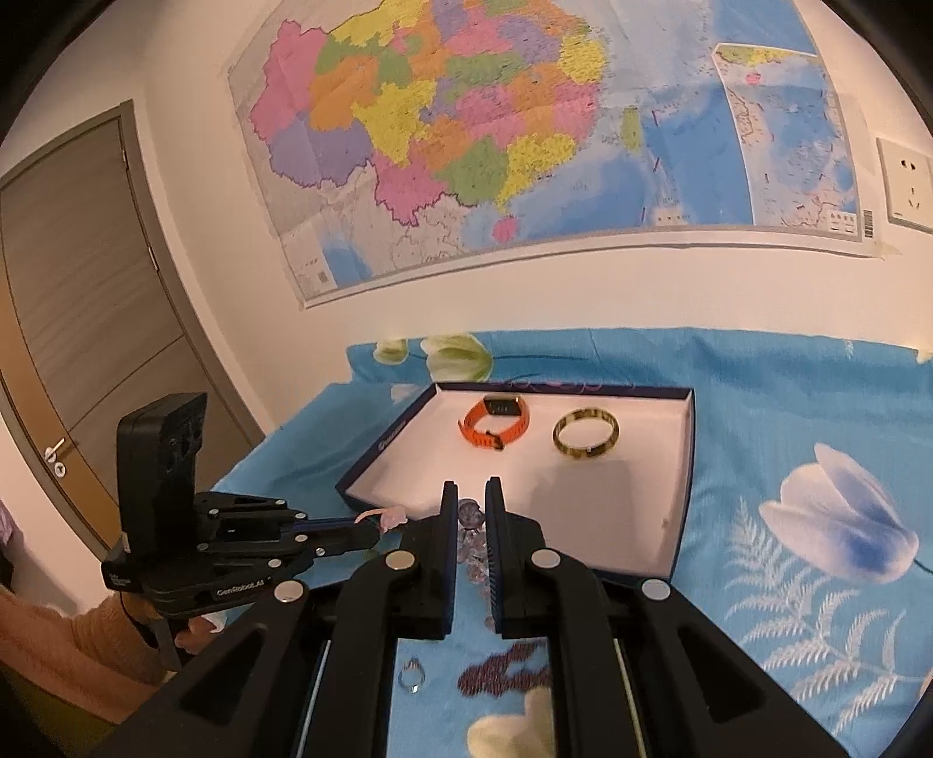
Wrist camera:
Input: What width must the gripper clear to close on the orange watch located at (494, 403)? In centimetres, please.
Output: approx. 6.9 cm
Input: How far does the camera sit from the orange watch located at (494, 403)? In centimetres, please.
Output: approx. 38.1 cm
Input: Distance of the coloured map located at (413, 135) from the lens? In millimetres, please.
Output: approx. 350 mm
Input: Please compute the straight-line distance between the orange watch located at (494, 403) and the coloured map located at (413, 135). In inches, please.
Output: approx. 13.7 in
